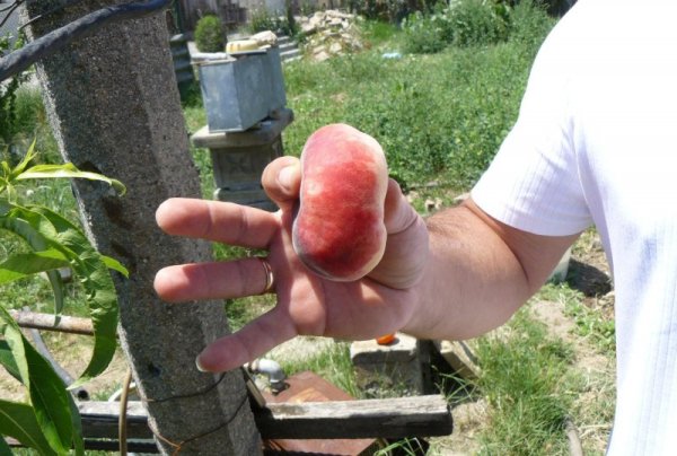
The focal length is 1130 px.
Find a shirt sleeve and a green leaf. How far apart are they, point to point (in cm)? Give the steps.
Shirt sleeve: at (539, 152), depth ≈ 108.9 cm
Green leaf: at (93, 288), depth ≈ 87.2 cm
Offset across the image ≈ 40.0 cm
Depth offset = 108.9 - 87.2 = 21.7 cm
Distance = sqrt(offset across the image^2 + depth offset^2) = sqrt(40.0^2 + 21.7^2) = 45.5 cm
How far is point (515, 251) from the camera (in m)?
1.183
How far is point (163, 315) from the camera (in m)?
1.090
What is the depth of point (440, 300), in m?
1.086
